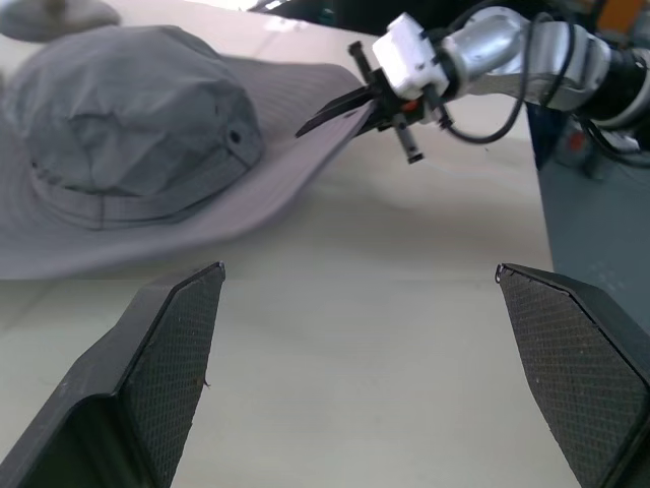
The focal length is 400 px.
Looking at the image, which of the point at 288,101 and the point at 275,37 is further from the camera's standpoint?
the point at 275,37

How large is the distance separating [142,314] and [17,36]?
0.691 m

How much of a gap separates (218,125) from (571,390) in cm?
28.1

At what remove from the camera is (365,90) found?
12.53 inches

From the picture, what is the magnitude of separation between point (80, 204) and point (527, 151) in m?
0.464

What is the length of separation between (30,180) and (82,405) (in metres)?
0.322

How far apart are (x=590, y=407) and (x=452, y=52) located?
0.963ft

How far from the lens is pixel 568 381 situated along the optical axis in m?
0.074

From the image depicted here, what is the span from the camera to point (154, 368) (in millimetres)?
64

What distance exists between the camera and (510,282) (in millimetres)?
98

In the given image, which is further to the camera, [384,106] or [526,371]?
[384,106]

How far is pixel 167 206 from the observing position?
0.969ft

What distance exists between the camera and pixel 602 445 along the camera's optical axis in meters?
0.065

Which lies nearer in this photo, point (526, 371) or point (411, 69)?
point (526, 371)

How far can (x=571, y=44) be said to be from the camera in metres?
0.302

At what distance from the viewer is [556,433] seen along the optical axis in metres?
0.078

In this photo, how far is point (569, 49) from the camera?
303 millimetres

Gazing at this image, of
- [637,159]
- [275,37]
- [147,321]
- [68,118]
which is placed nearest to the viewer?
[147,321]

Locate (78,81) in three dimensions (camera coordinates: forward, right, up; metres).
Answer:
(0.265, -0.165, 0.110)

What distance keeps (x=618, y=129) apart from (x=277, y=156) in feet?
0.986

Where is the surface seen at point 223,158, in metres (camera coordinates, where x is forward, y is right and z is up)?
(0.309, -0.078, 0.068)

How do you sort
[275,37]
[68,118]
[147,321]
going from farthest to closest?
[275,37], [68,118], [147,321]

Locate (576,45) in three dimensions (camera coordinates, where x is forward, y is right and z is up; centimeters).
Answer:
(30.5, 19.4, 15.5)
